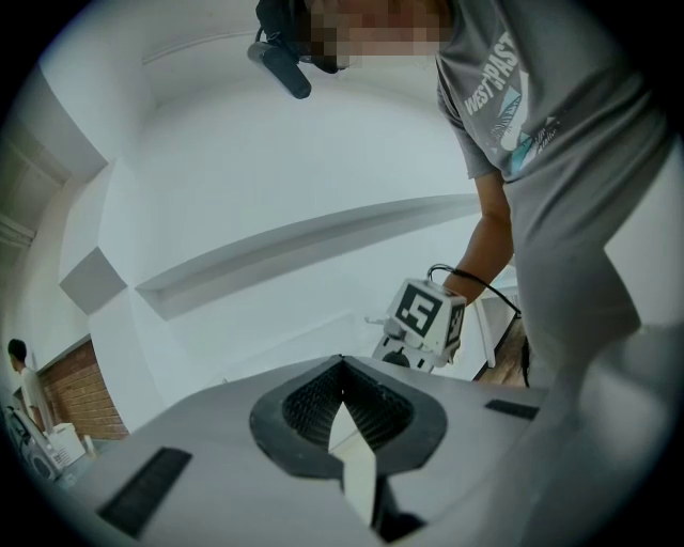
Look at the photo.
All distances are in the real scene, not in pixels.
1. How far apart, point to point, are the point at [399, 281] and the point at [478, 355]? Roughly is fine.
about 92 cm
2. Which sits in front relative to the camera, the point at [266, 356] or the point at [478, 355]?
the point at [266, 356]
3. Say whether the point at [399, 281] is located less than 46 cm from the camera that shot this. (yes/no)
no
4. Compute the depth of the point at [337, 170] in camera coordinates. Roughly is fine.
about 69 cm
